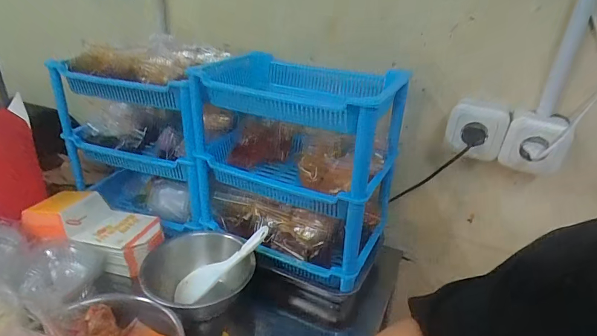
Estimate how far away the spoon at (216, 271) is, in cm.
62.0
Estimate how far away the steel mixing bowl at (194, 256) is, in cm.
61.0
